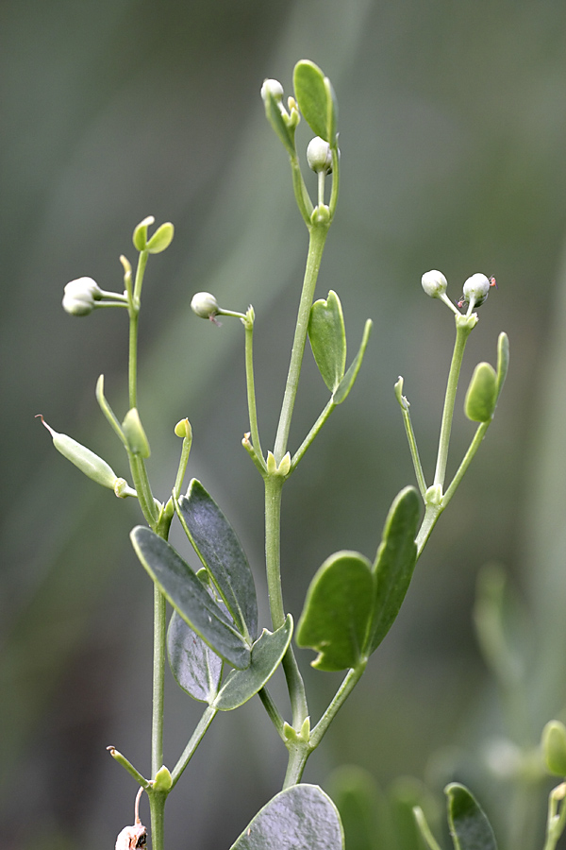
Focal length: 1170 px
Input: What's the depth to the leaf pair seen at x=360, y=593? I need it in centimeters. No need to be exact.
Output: 19 cm
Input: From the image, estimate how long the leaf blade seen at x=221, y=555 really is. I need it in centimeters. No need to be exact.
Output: 3 cm
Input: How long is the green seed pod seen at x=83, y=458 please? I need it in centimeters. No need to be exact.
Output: 2 cm
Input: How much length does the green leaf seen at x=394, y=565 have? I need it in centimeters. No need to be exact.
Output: 3 cm
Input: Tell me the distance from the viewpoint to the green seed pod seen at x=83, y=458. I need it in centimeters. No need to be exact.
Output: 22 cm
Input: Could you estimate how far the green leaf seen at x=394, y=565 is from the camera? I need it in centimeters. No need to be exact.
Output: 20 cm
